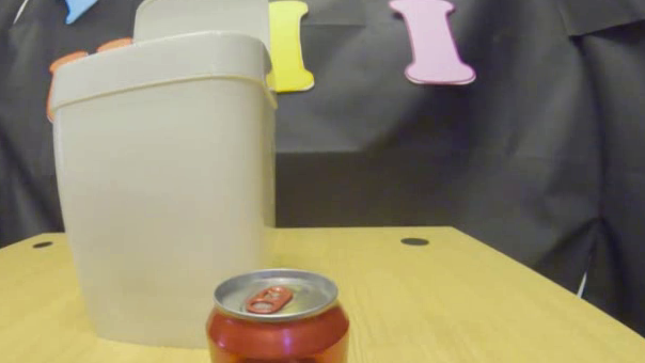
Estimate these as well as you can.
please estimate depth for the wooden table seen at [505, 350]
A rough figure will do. That's 9 inches.
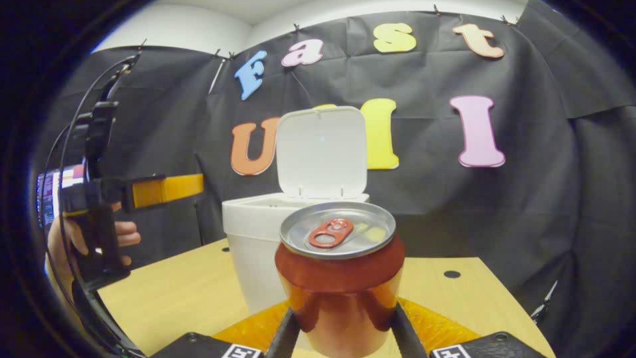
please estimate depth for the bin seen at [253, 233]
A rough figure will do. That's 10 inches.
